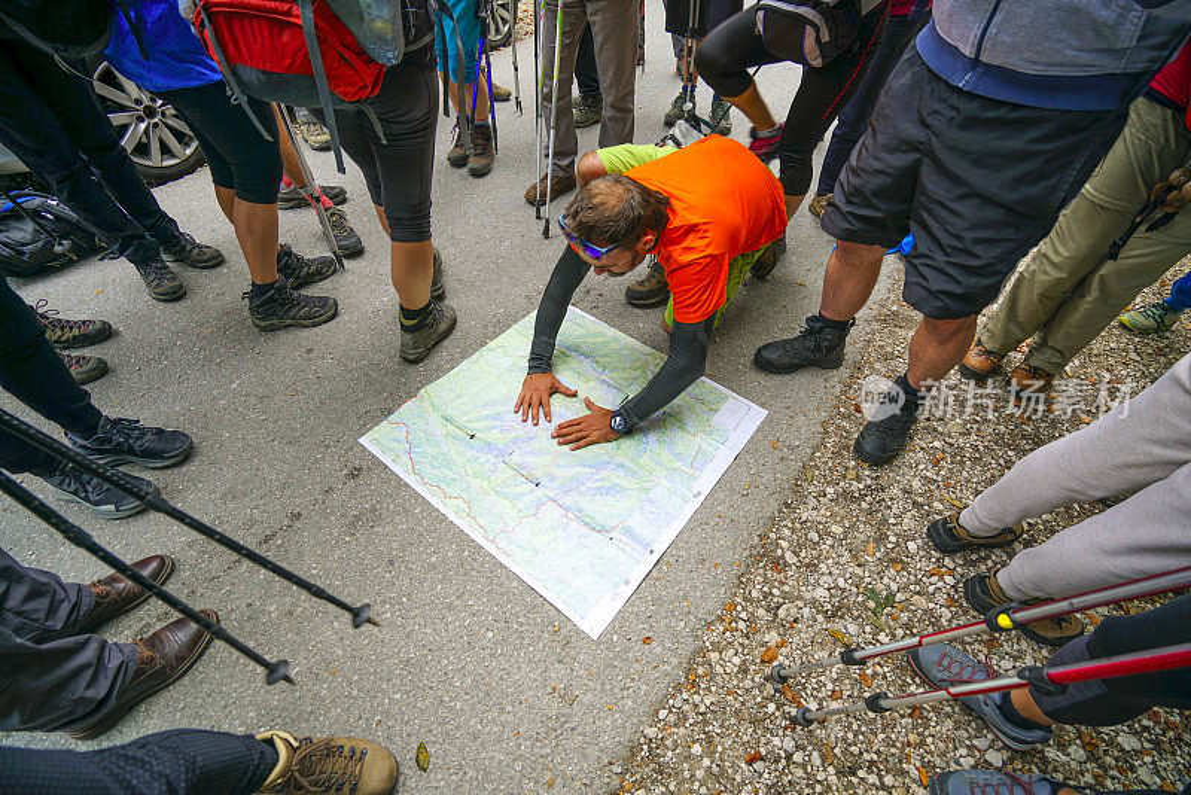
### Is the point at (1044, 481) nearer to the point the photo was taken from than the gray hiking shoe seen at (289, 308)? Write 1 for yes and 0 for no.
1

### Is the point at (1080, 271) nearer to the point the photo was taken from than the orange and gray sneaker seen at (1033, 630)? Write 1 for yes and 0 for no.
0

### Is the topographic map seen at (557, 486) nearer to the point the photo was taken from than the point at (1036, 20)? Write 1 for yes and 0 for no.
0

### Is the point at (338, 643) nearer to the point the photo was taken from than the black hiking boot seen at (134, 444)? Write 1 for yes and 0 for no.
1

